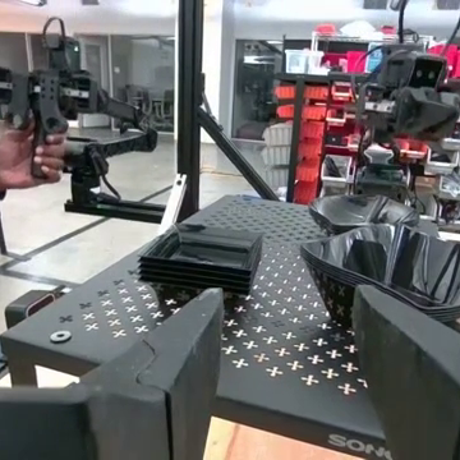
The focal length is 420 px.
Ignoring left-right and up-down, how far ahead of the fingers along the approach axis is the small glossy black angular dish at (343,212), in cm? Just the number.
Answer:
32.2
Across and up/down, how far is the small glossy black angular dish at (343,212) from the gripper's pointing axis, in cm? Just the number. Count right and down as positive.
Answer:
[9.2, 7.9]
